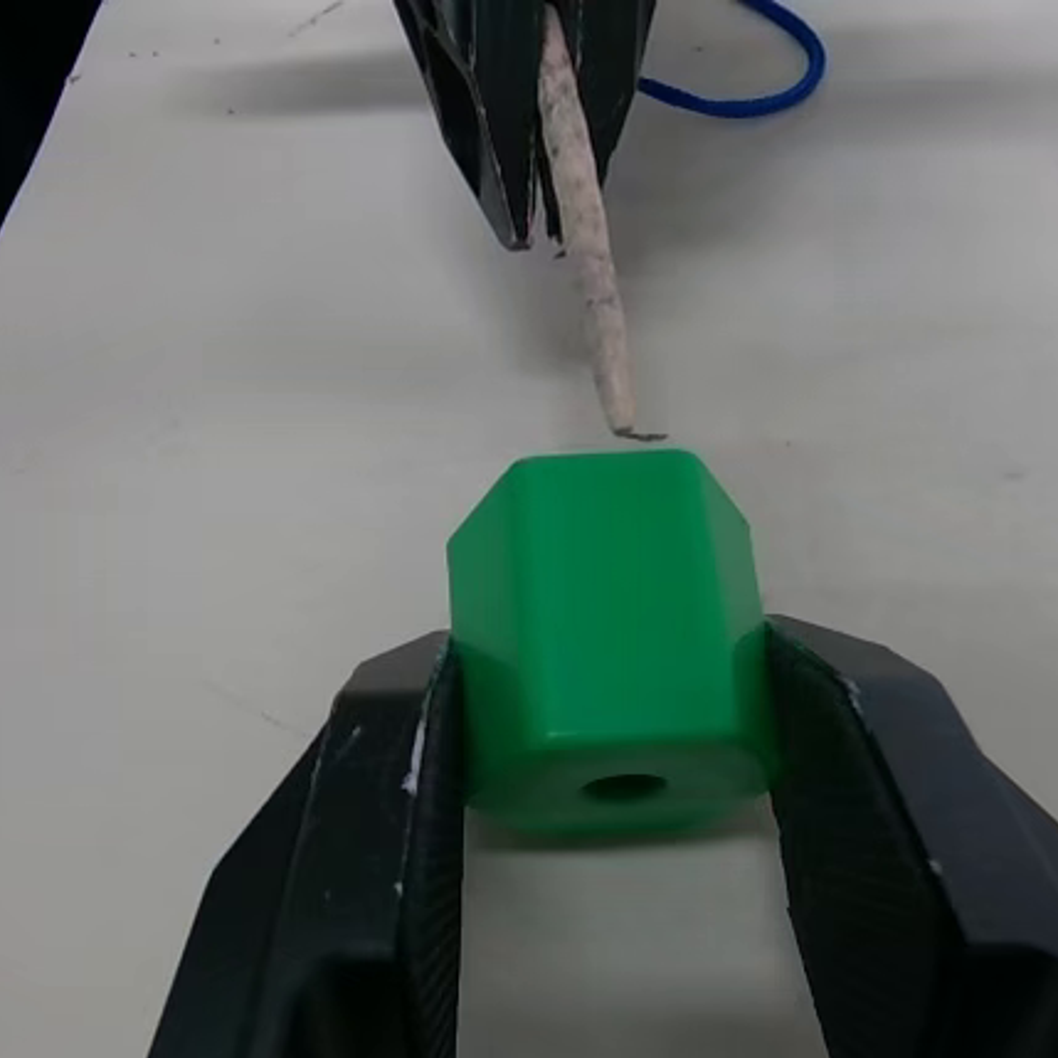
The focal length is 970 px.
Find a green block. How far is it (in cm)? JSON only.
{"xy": [607, 617], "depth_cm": 8.2}
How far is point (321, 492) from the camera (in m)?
0.118
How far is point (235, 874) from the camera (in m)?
0.064
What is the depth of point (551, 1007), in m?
0.086
